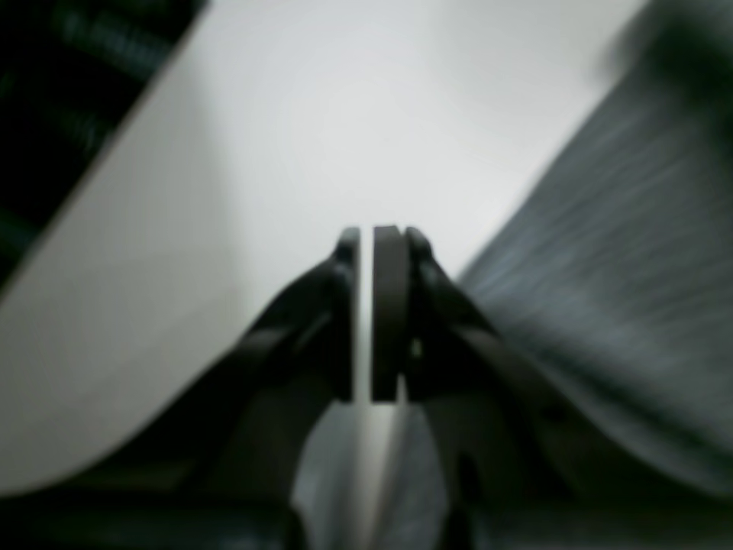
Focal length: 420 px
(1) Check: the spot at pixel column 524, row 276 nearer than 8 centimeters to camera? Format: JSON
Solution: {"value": false}
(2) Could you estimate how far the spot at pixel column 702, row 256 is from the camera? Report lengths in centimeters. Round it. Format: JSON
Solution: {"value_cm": 13}
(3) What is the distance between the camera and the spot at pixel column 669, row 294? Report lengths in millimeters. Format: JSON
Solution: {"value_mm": 130}
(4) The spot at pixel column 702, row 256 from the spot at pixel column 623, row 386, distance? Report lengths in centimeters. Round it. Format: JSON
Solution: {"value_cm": 5}
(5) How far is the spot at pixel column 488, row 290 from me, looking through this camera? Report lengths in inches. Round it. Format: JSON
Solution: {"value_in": 5}
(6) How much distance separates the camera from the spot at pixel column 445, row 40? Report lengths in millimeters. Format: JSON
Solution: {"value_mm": 161}
